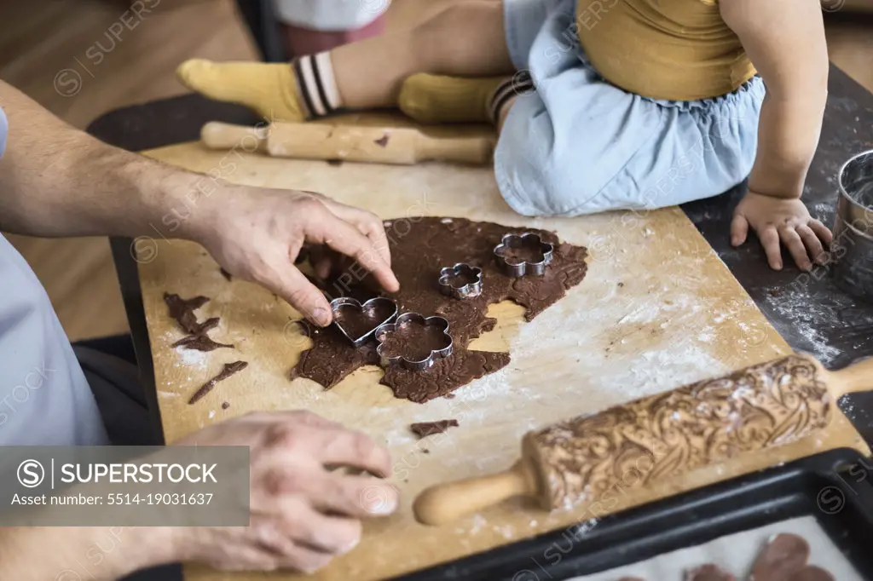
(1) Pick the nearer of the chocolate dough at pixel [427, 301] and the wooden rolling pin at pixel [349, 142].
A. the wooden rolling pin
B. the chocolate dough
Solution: B.
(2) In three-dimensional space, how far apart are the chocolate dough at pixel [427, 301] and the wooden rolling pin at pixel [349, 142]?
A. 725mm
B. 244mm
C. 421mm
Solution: B.
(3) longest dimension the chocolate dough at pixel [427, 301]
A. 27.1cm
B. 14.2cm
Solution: A.
